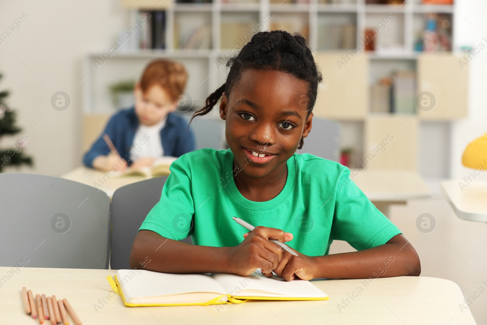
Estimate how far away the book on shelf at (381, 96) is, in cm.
589.6
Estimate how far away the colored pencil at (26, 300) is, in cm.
161.3
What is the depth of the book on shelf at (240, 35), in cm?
582.3
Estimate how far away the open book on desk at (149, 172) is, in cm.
275.1
